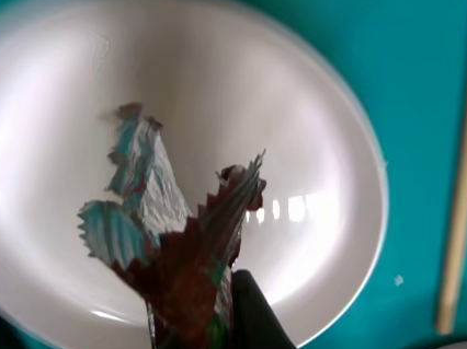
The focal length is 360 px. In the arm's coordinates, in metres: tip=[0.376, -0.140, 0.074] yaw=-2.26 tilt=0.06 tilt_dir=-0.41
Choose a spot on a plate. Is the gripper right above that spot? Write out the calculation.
Plate: pixel (93, 47)
Going straight down, the gripper lands at: (231, 172)
Offset right in the picture ≈ -0.054 m
Offset up in the picture ≈ 0.054 m
Picture right, in the arm's axes = (cos(yaw), sin(yaw)) = (cos(-2.26), sin(-2.26)) = (-0.636, -0.772)
Picture up, in the arm's axes = (-sin(yaw), cos(yaw)) = (0.772, -0.636)
Move = offset right · picture right + offset up · picture up = -0.054 · (-0.636, -0.772) + 0.054 · (0.772, -0.636) = (0.076, 0.007) m
Target = tip + move = (0.376, -0.140) + (0.076, 0.007) = (0.452, -0.133) m
Distance to move = √(0.076² + 0.007²) = 0.076 m
Lined up (within 0.02 m)? 0.076 ≥ 0.02, so no
